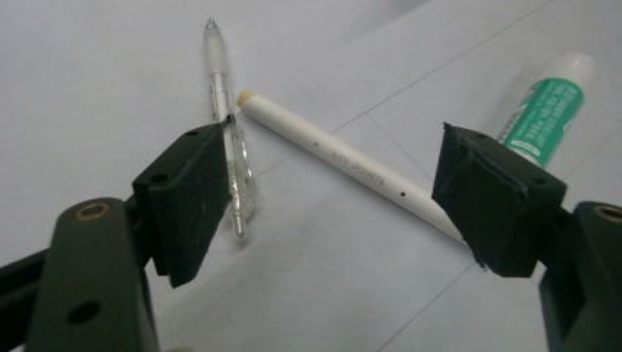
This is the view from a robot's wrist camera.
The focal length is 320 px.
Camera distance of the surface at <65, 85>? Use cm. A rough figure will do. It's roughly 18 centimetres from the lens.
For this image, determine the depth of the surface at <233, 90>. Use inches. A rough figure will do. Close to 7 inches.
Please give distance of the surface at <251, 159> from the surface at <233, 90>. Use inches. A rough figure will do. 2 inches
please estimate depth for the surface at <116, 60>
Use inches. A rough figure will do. It's 8 inches away.
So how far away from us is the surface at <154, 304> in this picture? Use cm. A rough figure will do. I'd say 13 centimetres.
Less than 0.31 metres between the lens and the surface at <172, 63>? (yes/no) Yes.
